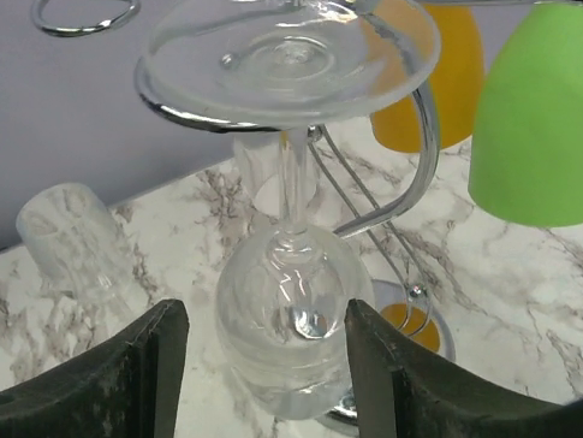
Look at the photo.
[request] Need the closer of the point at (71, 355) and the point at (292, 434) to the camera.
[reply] The point at (292, 434)
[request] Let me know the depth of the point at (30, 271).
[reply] 54.9 cm
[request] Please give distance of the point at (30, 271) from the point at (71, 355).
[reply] 14.8 cm
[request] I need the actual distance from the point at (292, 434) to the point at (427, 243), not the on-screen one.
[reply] 24.0 cm
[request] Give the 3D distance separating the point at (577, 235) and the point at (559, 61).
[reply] 32.1 cm
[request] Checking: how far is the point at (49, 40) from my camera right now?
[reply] 51.2 cm
